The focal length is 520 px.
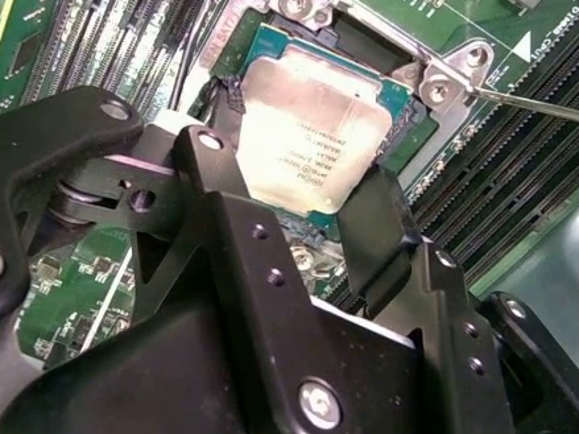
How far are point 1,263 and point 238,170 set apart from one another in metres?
0.052

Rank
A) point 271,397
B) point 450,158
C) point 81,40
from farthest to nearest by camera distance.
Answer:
point 450,158 → point 81,40 → point 271,397

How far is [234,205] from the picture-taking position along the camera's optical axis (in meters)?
0.091

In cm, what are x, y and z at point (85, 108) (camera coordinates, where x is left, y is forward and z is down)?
(4.0, 10.0, -2.1)

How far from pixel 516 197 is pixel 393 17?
2.85 inches

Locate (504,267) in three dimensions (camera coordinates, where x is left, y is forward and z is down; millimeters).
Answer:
(-75, 187, 17)

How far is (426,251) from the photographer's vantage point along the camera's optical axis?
0.124 metres

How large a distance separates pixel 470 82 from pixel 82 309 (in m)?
0.160

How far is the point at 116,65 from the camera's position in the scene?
0.467ft

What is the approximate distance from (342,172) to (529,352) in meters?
0.069

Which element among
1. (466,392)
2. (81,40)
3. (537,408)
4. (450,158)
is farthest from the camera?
(450,158)

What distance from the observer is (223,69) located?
0.145 metres

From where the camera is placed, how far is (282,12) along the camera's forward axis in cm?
13.4

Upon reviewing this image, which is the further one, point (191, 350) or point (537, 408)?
point (537, 408)

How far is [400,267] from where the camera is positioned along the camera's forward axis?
0.127 m

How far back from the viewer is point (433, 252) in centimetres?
12.5

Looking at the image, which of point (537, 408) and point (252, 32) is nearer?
point (537, 408)

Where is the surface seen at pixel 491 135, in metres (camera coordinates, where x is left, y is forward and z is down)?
(-0.061, 0.159, -0.025)

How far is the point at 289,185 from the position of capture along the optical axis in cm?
15.6

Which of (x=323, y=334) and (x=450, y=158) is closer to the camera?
(x=323, y=334)

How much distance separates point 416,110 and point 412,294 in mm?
62

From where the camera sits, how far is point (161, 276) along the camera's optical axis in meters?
0.104

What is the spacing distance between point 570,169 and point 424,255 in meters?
0.075
